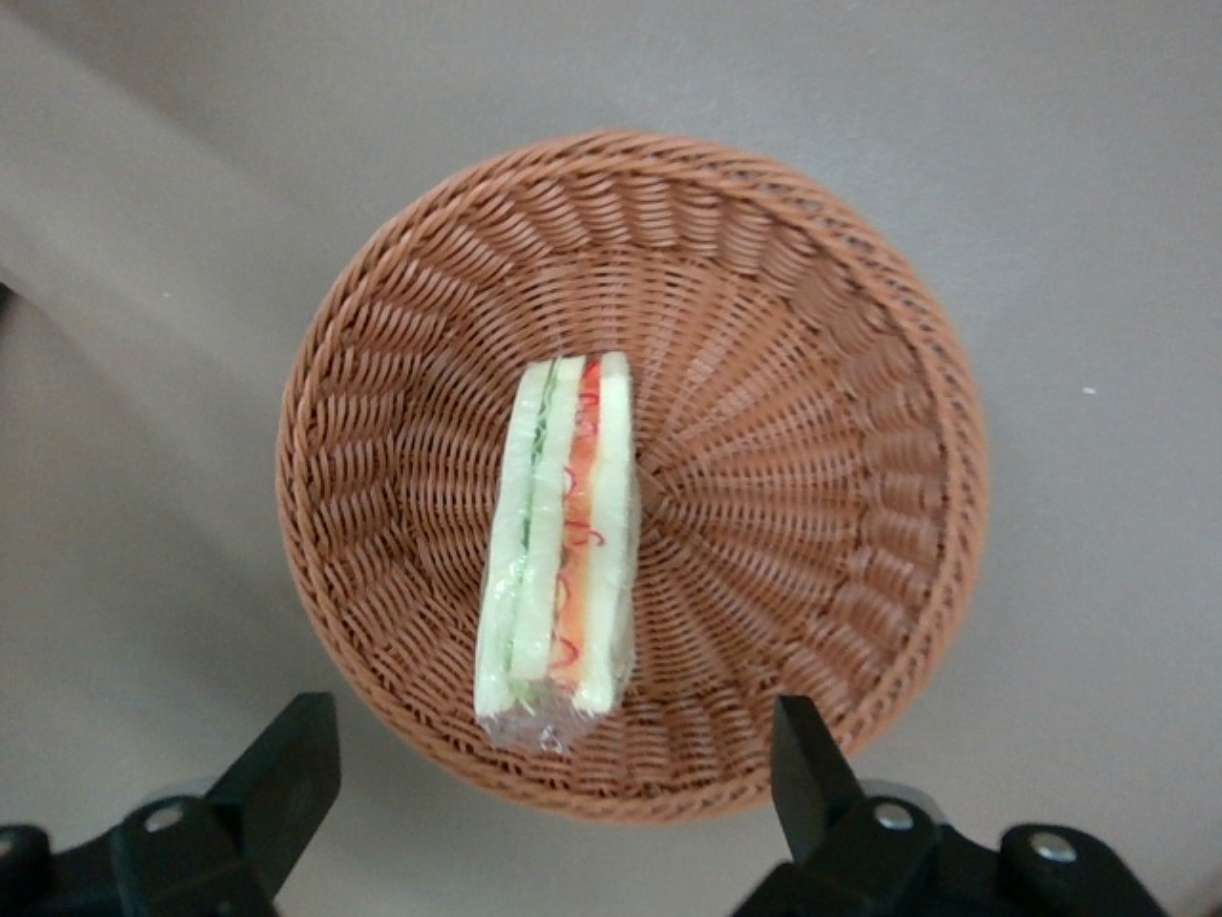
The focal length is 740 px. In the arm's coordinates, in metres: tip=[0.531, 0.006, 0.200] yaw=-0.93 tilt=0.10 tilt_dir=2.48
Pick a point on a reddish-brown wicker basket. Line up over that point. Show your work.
Reddish-brown wicker basket: at (812, 440)
Where the gripper would land: (608, 559)
Error right in the image ≈ 0.084 m
Error up in the image ≈ 0.031 m
Image right, in the arm's axes = (cos(yaw), sin(yaw)) = (cos(-0.93), sin(-0.93)) = (0.598, -0.802)
Image up, in the arm's axes = (-sin(yaw), cos(yaw)) = (0.802, 0.598)
Move = error right * image right + error up * image up = 0.084 * (0.598, -0.802) + 0.031 * (0.802, 0.598) = (0.075, -0.049) m
Target = tip + move = (0.531, 0.006) + (0.075, -0.049) = (0.606, -0.043) m
Distance to move = sqrt(0.075^2 + (-0.049)^2) = 0.090 m
Lined up to begin with (within 0.02 m)? 0.090 >= 0.02, so no
